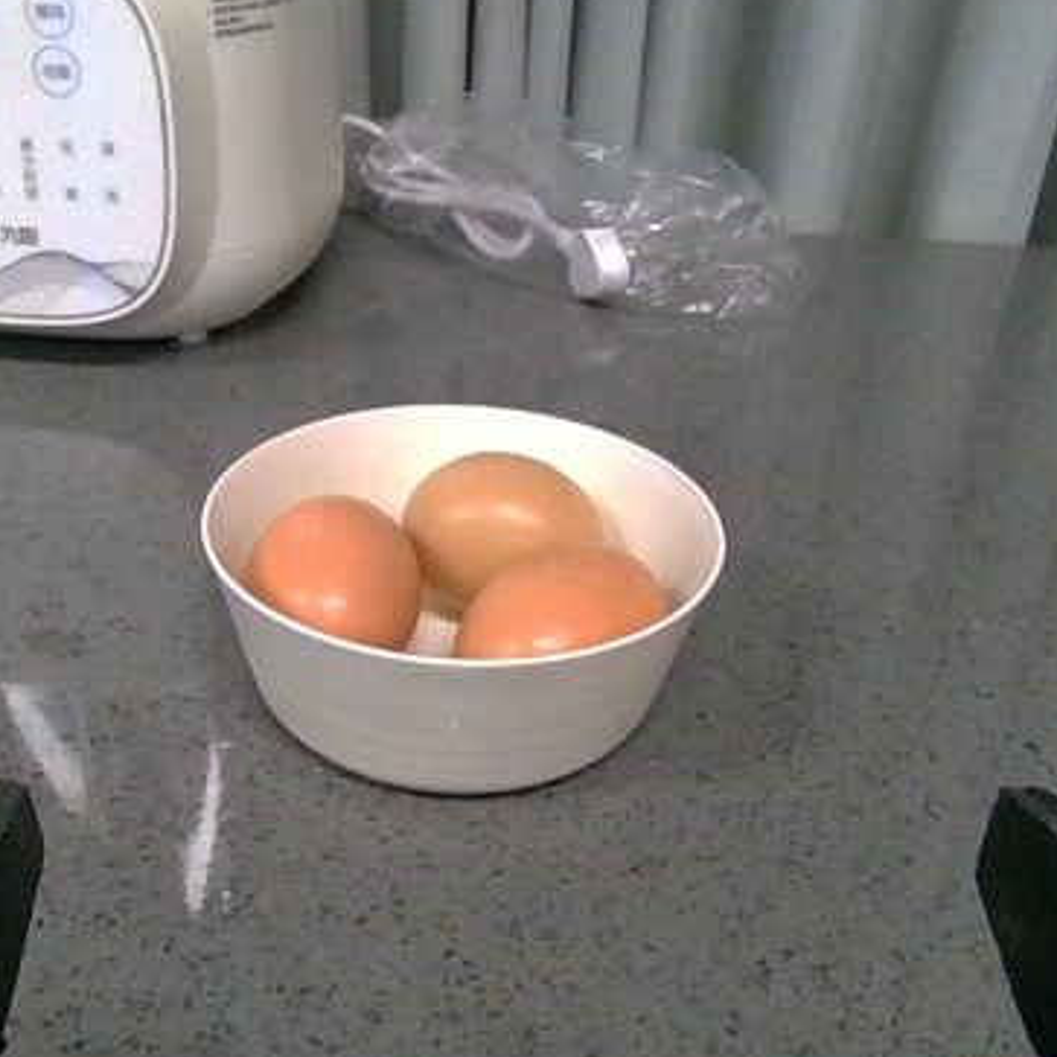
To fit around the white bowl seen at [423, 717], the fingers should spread four inches.
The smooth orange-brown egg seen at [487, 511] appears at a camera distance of eleven inches.
